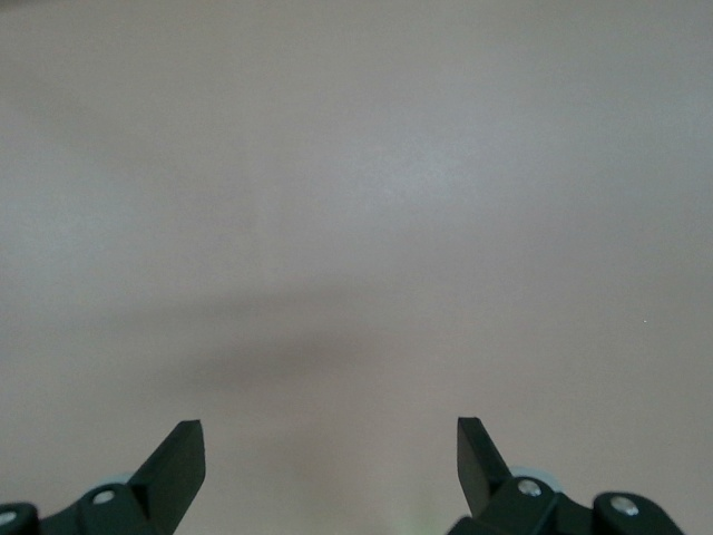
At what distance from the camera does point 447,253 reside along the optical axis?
649mm

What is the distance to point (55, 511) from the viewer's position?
704mm

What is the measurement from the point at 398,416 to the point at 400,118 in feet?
1.490

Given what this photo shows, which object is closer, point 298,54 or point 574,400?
point 298,54

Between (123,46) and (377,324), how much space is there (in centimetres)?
55.2

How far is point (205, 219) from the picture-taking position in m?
0.647

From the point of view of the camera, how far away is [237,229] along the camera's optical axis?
0.648 meters

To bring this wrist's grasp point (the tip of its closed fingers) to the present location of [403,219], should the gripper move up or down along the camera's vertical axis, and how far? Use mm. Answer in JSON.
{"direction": "up", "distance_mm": 135}

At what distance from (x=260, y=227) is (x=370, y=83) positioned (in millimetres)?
266

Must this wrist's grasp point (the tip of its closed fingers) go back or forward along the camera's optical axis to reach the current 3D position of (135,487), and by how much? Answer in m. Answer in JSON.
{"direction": "back", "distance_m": 0.051}

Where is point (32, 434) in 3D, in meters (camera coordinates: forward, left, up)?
(0.690, 0.527, -0.266)

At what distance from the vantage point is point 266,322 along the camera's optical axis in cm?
66.5

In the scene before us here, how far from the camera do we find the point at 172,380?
2.219 feet

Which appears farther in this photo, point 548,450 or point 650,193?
point 548,450

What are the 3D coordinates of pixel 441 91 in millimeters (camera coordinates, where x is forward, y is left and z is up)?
(621, -119, 256)

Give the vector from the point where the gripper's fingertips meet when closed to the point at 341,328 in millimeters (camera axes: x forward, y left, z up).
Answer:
(501, 17, -31)

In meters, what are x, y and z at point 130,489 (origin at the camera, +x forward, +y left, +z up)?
(0.113, 0.061, -0.059)

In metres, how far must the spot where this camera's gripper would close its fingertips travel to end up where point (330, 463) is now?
0.584

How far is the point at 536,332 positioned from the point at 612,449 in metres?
0.233

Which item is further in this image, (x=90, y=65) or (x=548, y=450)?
(x=548, y=450)

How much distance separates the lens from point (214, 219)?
25.47 inches

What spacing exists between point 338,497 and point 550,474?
1.134 feet

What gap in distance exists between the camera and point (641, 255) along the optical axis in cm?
64.6

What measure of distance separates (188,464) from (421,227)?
0.543 metres

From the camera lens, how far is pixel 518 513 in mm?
97
